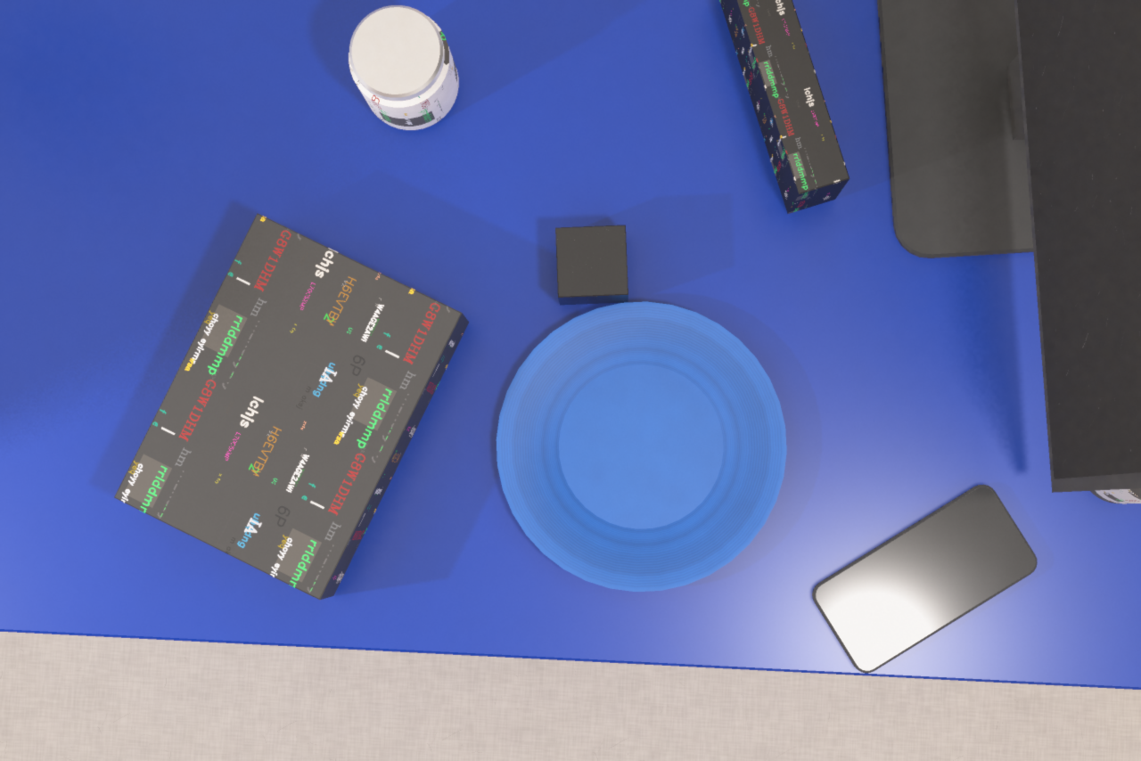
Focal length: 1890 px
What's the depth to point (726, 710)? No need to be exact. Around 230 cm.
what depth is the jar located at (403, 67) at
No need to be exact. Around 130 cm.
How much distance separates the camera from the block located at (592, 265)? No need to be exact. Around 135 cm.
